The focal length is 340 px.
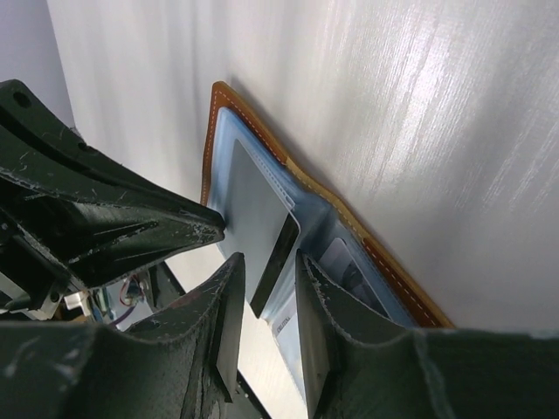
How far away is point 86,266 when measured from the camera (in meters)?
0.178

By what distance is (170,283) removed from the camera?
1.154 feet

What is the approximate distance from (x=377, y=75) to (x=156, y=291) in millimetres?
377

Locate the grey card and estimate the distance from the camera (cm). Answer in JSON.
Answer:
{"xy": [255, 199], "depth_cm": 15.8}

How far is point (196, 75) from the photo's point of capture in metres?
0.190

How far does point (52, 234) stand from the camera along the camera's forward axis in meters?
0.163

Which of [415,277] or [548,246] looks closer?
[548,246]

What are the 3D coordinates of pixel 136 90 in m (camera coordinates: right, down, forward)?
(-0.117, -0.100, 0.279)

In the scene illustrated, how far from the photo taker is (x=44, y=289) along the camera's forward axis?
0.170 meters

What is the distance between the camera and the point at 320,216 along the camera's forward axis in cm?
13.0

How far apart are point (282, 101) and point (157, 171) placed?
0.612ft

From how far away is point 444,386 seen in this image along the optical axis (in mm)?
31

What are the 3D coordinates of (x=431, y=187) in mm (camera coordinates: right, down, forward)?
(44, -7, 97)

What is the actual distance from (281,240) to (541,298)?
9.2 cm

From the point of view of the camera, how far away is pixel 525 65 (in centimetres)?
7.2

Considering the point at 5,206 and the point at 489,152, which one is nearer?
the point at 489,152

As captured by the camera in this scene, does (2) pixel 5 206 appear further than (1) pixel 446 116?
Yes

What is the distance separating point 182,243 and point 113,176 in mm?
49
